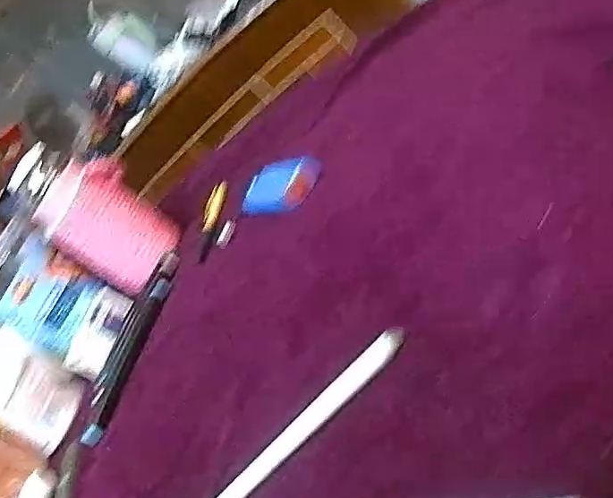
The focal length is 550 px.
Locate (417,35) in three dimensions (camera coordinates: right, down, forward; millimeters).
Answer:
(90, -194, 460)

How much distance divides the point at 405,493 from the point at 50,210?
1.505 ft

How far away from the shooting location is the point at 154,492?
28.6 centimetres

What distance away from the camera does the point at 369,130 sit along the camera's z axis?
0.39 m

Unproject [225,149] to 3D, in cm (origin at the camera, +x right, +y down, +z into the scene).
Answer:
(-10.0, -12.6, 67.2)

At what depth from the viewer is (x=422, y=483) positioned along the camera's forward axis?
6.27 inches

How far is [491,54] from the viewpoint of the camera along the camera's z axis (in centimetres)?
33.2

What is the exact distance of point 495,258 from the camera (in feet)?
0.67

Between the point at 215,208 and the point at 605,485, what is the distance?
0.45 metres

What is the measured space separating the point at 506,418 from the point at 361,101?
0.33m

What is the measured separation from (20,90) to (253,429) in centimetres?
148.8

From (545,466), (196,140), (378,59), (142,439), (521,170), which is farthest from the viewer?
(196,140)

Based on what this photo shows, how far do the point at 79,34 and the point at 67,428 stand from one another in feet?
3.78

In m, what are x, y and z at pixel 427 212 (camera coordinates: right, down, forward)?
(0.057, -0.018, 0.261)

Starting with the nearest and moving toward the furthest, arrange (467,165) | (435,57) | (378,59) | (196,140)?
(467,165) → (435,57) → (378,59) → (196,140)

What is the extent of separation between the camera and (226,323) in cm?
34.8

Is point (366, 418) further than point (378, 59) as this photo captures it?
No

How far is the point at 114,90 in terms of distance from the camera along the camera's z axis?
1273 millimetres

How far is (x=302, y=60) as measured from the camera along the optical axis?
3.705 ft

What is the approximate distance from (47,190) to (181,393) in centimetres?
28.3

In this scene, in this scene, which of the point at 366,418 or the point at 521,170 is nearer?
the point at 366,418

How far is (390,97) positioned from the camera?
0.40 meters
